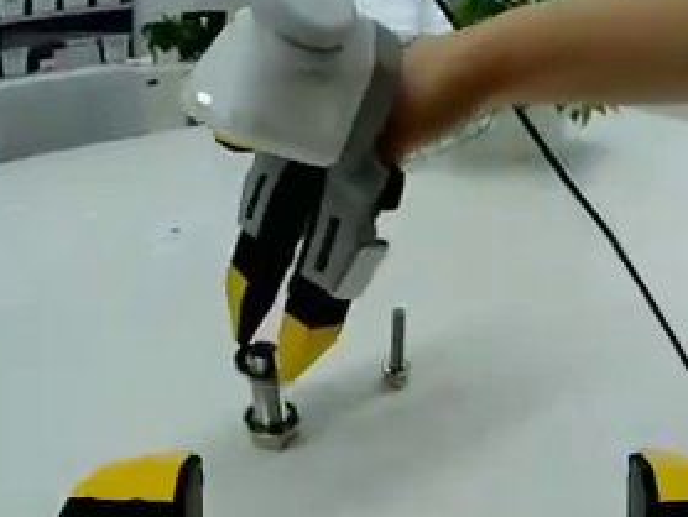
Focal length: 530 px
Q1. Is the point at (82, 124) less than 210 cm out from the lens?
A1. Yes.

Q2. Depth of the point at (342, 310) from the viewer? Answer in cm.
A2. 26 cm or so.

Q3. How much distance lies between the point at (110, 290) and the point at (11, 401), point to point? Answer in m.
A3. The distance is about 0.17 m.

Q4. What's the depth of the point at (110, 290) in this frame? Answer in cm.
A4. I'd say 48 cm.

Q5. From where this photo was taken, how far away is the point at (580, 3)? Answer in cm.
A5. 21 cm or so.

